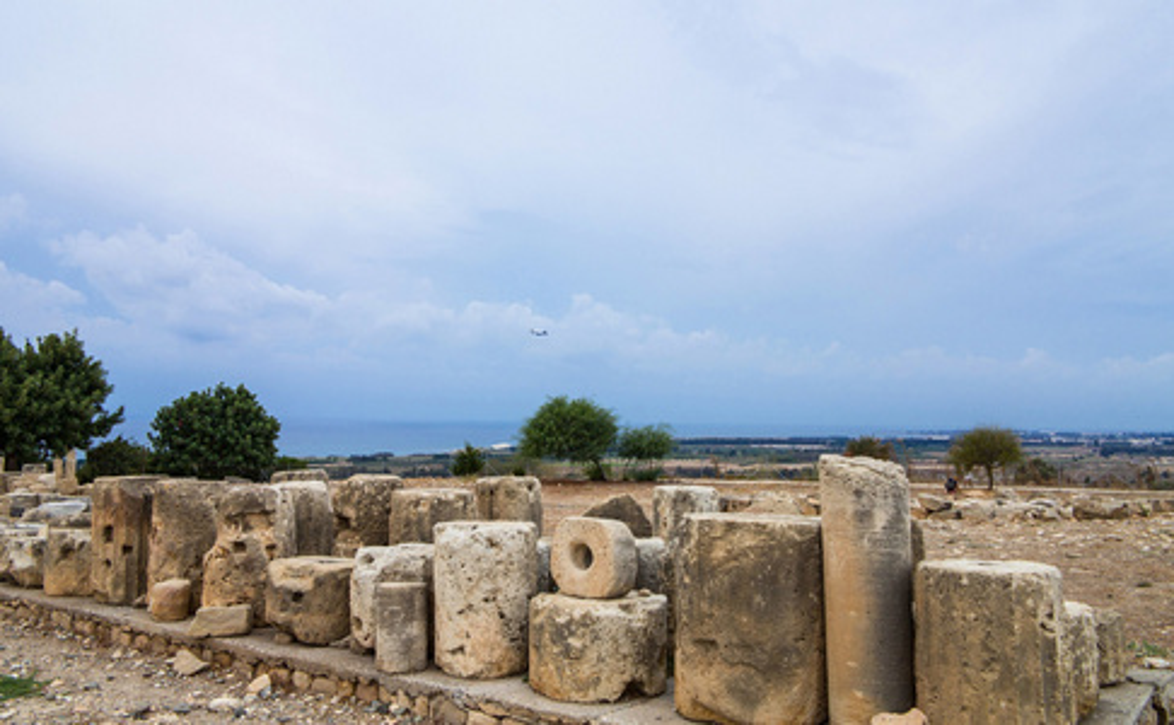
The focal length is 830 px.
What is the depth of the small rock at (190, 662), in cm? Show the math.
Endpoints: (171, 663), (208, 663)
Actual size ≈ 32.5 cm
Size in the image = 208 - 171 = 37 px
Distance = focal length · actual size / size in the image = 830 · 32.5 / 37 = 729.1 cm
